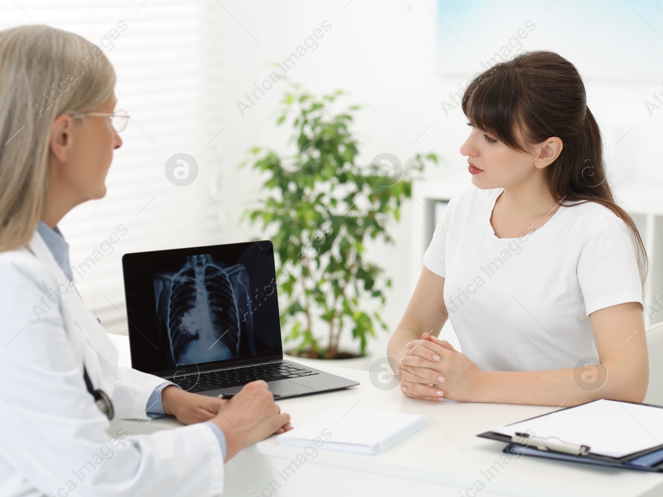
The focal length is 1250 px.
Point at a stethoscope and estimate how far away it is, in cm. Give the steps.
Location: (90, 388)
Opposite edges: (28, 246), (109, 419)
Apparent size = sqrt((109 - 28)**2 + (419 - 246)**2) = 191 px
True size ~ 27.2 cm
Distance from the camera = focal length * true size / apparent size = 1250 * 27.2 / 191 = 178.0 cm
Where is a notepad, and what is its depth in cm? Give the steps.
Location: (355, 430)
Opposite edges: (278, 437), (427, 422)
Apparent size = sqrt((427 - 278)**2 + (437 - 422)**2) = 150 px
True size ~ 22.7 cm
Distance from the camera = focal length * true size / apparent size = 1250 * 22.7 / 150 = 189.2 cm
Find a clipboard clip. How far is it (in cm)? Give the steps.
Location: (549, 444)
Opposite edges: (511, 437), (589, 450)
Apparent size = sqrt((589 - 511)**2 + (450 - 437)**2) = 79 px
True size ~ 11.2 cm
Distance from the camera = focal length * true size / apparent size = 1250 * 11.2 / 79 = 177.2 cm
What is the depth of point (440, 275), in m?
2.549
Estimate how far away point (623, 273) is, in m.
2.164
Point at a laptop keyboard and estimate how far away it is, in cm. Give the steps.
Location: (240, 375)
Opposite edges: (167, 379), (317, 372)
Apparent size = sqrt((317 - 167)**2 + (379 - 372)**2) = 150 px
True size ~ 26.4 cm
Distance from the camera = focal length * true size / apparent size = 1250 * 26.4 / 150 = 220.0 cm
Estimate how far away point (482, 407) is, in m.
2.049
